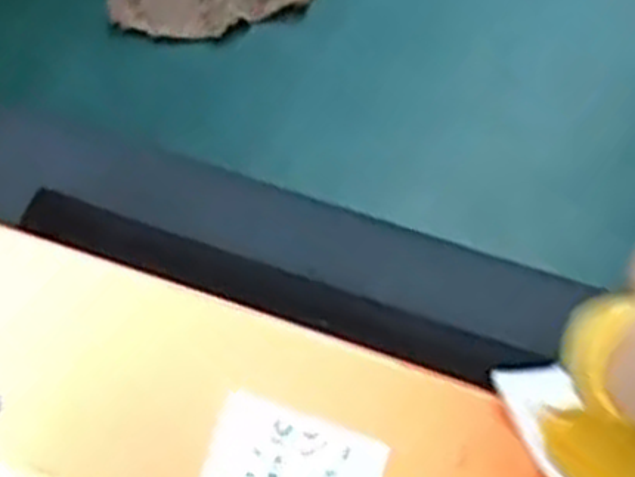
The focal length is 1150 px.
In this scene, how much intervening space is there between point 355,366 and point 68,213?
76 mm

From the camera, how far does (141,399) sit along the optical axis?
241 mm

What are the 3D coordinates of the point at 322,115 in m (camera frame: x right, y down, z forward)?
(0.001, -0.033, 0.308)

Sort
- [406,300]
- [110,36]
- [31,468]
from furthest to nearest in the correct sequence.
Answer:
[110,36] > [406,300] > [31,468]

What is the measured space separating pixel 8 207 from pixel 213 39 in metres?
0.09

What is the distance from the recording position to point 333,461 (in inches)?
9.54

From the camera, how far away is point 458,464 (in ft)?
0.81

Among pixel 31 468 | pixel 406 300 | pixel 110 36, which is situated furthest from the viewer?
pixel 110 36

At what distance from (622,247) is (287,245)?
89 mm

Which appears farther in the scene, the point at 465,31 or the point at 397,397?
the point at 465,31

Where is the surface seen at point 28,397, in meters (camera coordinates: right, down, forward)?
(-0.060, 0.033, 0.237)

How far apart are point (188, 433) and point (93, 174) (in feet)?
0.22

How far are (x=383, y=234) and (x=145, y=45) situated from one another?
0.10 metres

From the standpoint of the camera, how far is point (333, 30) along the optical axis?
1.075ft

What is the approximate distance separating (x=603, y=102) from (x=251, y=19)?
0.10 meters

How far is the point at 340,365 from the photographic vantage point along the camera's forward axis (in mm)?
251

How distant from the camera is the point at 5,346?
240mm

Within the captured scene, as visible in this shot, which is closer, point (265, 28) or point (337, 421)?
point (337, 421)

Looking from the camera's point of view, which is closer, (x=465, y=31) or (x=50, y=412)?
(x=50, y=412)

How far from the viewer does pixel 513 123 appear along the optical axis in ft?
1.04

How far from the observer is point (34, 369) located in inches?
9.43

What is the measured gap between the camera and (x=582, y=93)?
0.33 meters

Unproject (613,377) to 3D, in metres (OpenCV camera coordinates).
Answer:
(0.050, 0.023, 0.198)
